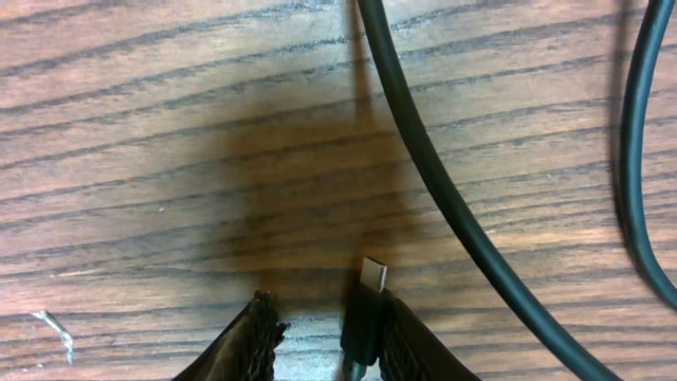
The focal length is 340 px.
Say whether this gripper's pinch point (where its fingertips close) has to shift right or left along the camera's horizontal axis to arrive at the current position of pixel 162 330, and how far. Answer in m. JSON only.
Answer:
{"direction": "left", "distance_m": 0.050}

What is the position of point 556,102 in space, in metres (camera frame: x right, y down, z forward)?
(0.058, -0.023, 0.089)

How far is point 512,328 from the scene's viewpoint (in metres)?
0.101

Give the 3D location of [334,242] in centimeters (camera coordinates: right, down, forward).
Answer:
(0.0, 1.5, 9.5)

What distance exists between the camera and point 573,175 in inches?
3.65

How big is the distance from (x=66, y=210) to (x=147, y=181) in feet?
0.080

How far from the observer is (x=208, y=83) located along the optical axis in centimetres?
8.7

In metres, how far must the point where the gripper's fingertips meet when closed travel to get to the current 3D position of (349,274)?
0.012

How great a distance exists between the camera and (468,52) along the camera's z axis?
87 mm

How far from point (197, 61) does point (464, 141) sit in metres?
0.072

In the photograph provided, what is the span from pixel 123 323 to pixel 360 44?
0.102 meters

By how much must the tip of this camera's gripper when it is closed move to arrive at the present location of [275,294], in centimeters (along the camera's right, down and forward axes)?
(-1.7, -0.5, 0.3)

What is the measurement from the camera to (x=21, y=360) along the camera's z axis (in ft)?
0.328

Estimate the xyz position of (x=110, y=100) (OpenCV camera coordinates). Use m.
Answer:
(-0.058, -0.023, 0.087)

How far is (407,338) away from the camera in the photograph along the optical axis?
0.070 meters

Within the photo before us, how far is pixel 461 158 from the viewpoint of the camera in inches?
3.60

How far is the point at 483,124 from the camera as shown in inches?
3.54

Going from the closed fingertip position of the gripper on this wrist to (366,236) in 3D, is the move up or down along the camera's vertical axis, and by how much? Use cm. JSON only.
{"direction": "up", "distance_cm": 2.2}

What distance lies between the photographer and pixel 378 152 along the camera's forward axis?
91mm

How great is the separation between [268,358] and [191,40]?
80mm

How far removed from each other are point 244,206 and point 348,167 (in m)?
0.030

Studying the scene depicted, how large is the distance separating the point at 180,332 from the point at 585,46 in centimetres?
13.5
